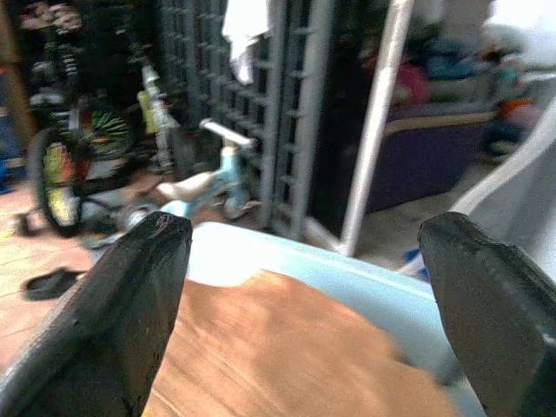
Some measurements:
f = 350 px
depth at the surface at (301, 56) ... 109.9 centimetres
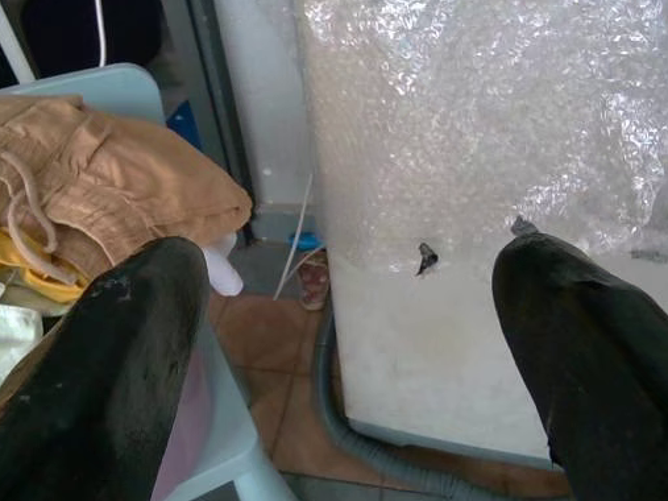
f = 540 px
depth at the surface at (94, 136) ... 40.1 centimetres
